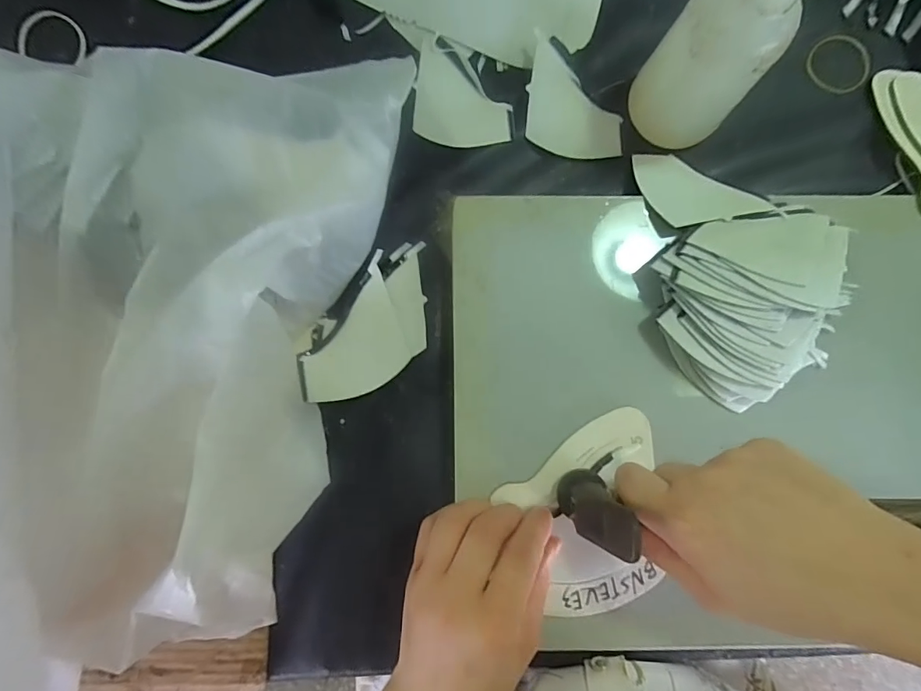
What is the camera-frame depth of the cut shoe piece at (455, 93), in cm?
32.3
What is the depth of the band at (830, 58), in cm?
32.8
